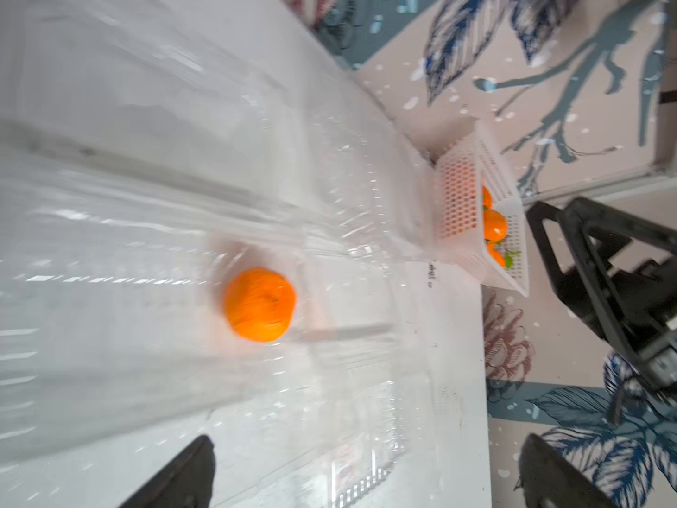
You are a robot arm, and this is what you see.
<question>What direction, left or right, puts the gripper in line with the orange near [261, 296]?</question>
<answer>left</answer>
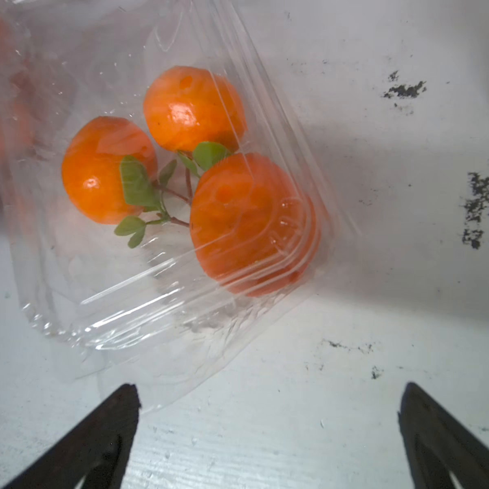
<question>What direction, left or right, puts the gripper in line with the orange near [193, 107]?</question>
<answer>left</answer>
